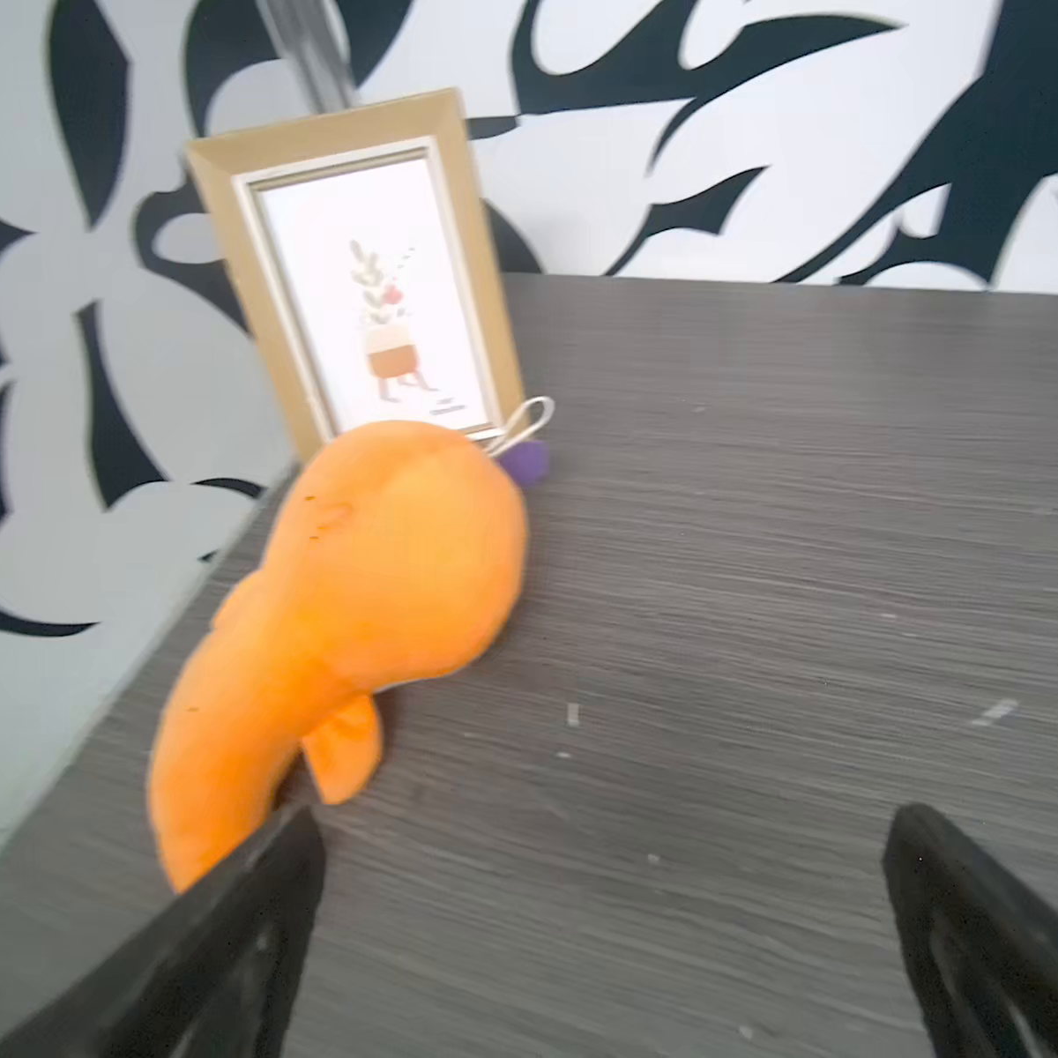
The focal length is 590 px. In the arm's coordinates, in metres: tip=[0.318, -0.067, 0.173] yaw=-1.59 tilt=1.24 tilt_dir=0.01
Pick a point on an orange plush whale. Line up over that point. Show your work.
Orange plush whale: pixel (355, 613)
Spot straight below the gripper: (633, 994)
Error right in the image ≈ -0.106 m
Error up in the image ≈ 0.112 m
Image right, in the arm's axes = (cos(yaw), sin(yaw)) = (cos(-1.59), sin(-1.59)) = (-0.019, -1.000)
Image up, in the arm's axes = (-sin(yaw), cos(yaw)) = (1.000, -0.019)
Move = error right × image right + error up × image up = -0.106 × (-0.019, -1.000) + 0.112 × (1.000, -0.019) = (0.114, 0.104) m
Target = tip + move = (0.318, -0.067) + (0.114, 0.104) = (0.432, 0.037) m
Length of the move = √(0.114² + 0.104²) = 0.154 m
Lined up before moving (within 0.02 m)? 0.154 ≥ 0.02, so no
